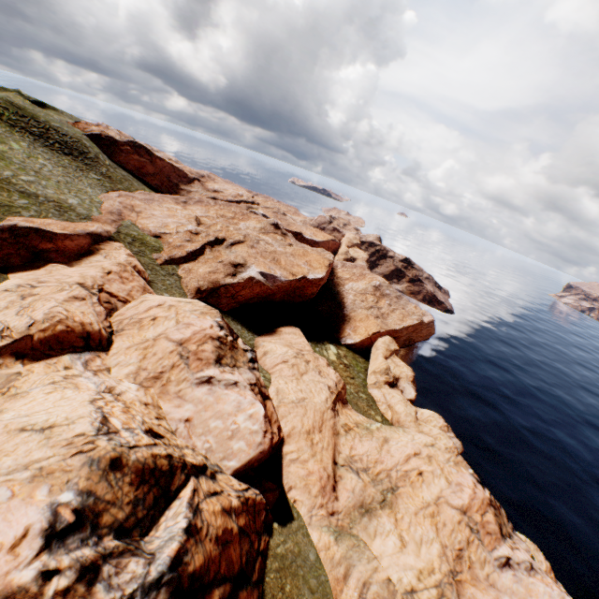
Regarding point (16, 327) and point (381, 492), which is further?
point (381, 492)

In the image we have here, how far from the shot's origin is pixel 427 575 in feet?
65.0

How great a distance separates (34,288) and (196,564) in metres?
22.4

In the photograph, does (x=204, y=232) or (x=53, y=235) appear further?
(x=204, y=232)

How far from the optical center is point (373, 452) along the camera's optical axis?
2697cm

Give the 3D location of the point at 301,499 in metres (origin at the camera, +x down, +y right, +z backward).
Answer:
(14.41, 0.17, -21.59)

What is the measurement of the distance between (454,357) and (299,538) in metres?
58.4

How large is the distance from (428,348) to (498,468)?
90.5 feet

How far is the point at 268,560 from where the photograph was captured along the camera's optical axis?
56.2 feet

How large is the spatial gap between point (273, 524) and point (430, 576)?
436 inches

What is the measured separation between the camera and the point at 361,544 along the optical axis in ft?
63.5

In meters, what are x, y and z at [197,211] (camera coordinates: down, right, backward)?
(-17.66, -20.68, -60.44)

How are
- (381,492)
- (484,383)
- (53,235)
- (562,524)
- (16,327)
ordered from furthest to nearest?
(484,383) → (562,524) → (53,235) → (381,492) → (16,327)

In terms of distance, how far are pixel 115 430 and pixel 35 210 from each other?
107 feet

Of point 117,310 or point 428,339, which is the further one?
point 428,339

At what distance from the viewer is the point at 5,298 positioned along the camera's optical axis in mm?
21000

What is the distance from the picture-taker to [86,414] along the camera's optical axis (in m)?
12.9

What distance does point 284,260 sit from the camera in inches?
2058

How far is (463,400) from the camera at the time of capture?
2085 inches

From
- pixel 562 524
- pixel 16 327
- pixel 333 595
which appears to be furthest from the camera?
pixel 562 524

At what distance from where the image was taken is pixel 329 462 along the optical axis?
80.3ft

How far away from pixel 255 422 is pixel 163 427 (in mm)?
5741

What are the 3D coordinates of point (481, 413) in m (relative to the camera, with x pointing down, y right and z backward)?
(19.47, 31.17, -51.28)
